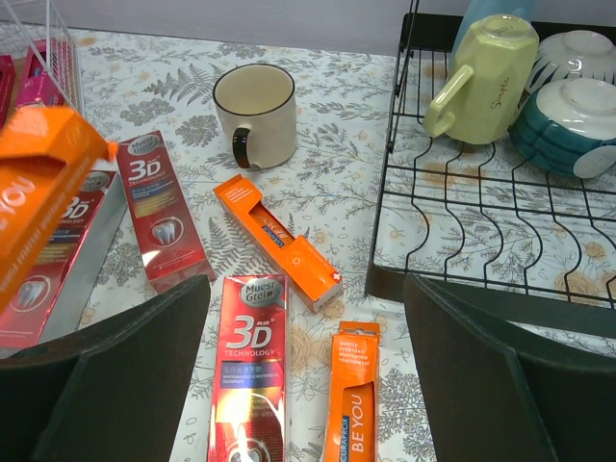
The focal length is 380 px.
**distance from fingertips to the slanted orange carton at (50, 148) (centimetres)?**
16.7

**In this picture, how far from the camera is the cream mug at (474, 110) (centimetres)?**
40.0

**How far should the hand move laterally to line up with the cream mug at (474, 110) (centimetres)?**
right: 17.6

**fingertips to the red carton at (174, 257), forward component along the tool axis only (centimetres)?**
12.6

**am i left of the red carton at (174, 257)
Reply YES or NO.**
NO.

